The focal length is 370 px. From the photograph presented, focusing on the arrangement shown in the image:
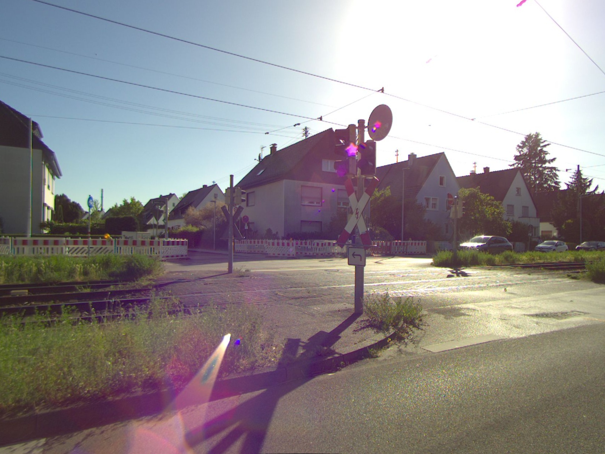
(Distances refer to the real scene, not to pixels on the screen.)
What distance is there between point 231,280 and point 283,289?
2160 millimetres

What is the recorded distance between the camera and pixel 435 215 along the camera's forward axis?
43.9 metres

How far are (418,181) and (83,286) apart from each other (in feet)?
128

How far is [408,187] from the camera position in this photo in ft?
143

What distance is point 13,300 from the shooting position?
7.76 metres

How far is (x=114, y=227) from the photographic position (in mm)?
25560

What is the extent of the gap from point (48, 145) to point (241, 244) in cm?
1454

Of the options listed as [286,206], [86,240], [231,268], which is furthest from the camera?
[286,206]

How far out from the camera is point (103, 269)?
11101mm

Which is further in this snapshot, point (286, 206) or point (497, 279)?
point (286, 206)

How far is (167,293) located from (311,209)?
2756 cm

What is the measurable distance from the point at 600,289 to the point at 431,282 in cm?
439

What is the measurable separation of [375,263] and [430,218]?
95.0 ft

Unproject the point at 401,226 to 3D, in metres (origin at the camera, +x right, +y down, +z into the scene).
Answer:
(10.16, -0.05, 38.19)

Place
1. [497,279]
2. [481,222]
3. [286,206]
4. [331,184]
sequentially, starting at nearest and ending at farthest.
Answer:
[497,279] < [286,206] < [331,184] < [481,222]

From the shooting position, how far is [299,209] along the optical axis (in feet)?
113

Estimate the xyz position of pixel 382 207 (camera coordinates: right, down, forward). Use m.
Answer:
(9.23, -2.12, 42.71)

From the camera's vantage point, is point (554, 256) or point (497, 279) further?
point (554, 256)

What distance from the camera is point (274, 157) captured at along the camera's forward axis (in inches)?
1636

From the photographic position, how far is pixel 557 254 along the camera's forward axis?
957 inches

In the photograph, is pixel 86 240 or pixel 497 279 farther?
pixel 86 240

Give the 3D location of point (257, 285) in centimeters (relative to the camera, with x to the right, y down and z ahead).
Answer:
(-113, 141, 940)

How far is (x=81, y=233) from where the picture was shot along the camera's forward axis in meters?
20.6
